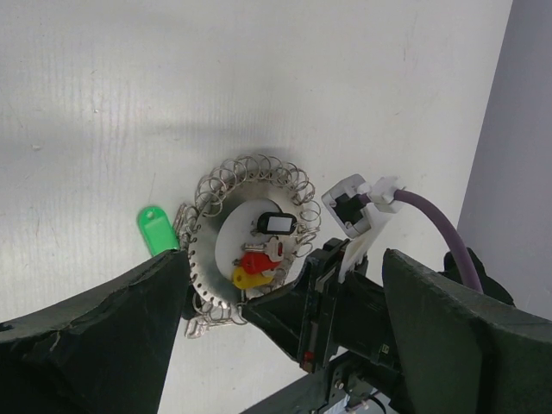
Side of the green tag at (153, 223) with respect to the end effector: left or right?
left
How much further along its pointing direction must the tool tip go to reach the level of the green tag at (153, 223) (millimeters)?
95mm
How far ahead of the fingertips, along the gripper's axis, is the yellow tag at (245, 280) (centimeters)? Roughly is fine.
10cm
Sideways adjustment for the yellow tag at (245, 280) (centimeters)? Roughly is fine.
4cm left
